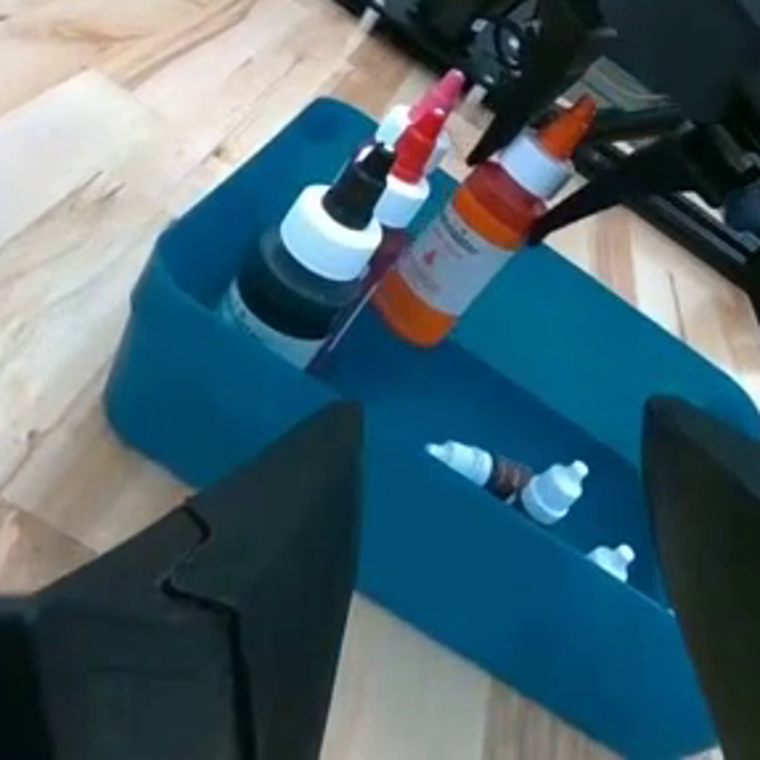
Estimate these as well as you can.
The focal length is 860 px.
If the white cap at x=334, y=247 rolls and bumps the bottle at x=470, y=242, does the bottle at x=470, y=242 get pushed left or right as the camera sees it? Right
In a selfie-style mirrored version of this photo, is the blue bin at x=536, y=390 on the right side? No
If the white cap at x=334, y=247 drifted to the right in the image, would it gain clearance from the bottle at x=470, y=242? No
